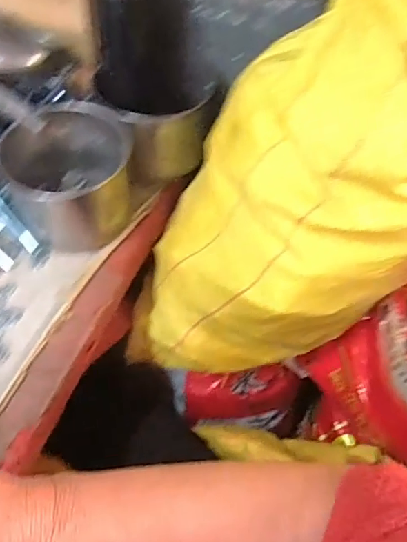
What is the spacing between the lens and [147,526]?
0.944 ft

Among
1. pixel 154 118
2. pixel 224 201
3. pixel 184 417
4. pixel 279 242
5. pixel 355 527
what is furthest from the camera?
pixel 184 417

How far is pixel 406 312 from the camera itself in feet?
1.69

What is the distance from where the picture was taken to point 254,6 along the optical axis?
1.775ft

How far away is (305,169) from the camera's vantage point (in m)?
0.43

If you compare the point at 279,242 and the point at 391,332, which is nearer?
the point at 279,242

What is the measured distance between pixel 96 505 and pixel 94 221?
317mm

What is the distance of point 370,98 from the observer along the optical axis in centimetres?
38.1

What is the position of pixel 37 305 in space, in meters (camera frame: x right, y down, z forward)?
(-0.171, 0.037, 0.504)

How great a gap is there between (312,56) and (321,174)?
89 mm

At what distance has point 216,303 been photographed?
0.53 metres

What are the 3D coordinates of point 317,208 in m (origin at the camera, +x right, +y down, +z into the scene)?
(0.095, -0.051, 0.430)

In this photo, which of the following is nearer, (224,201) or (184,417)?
(224,201)

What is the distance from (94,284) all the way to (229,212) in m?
0.16

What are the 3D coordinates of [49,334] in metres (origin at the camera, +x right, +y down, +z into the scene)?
(-0.152, 0.063, 0.481)

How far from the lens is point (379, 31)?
362mm

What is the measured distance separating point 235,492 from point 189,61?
0.48m

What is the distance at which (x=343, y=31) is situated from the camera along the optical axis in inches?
14.77

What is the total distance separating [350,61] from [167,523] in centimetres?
33.9

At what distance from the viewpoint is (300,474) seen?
0.33 m

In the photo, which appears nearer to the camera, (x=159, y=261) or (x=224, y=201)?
(x=224, y=201)

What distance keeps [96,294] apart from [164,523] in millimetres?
280

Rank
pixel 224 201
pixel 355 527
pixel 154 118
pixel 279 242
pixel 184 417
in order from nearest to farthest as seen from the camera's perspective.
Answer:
pixel 355 527, pixel 279 242, pixel 224 201, pixel 154 118, pixel 184 417
